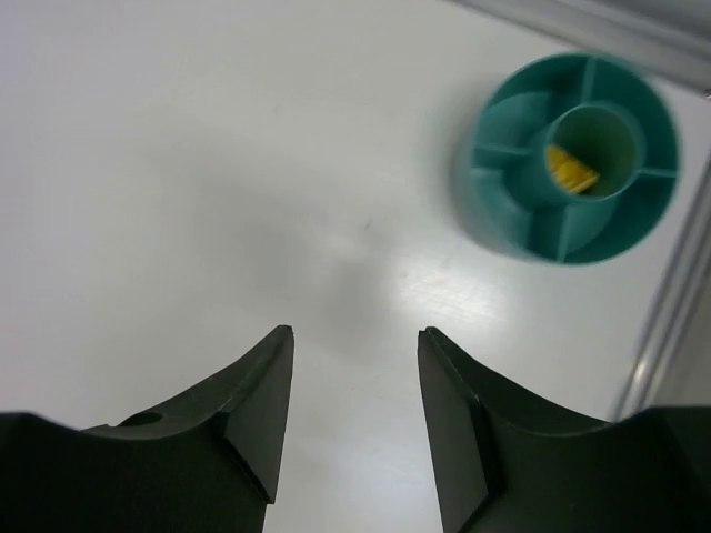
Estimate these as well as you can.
sensor-to-surface at [86, 338] distance: 404mm
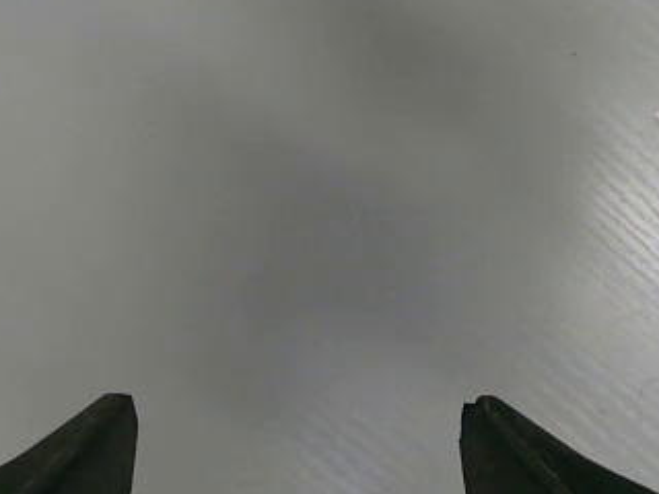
sensor-to-surface at [590, 217] distance: 234mm
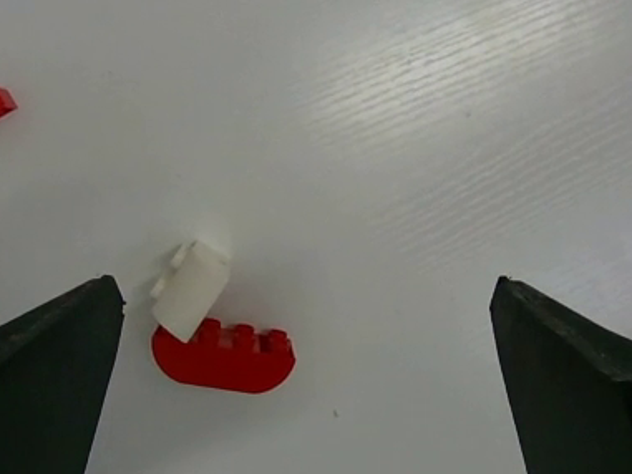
sensor-to-surface at [412, 146] distance: 312mm
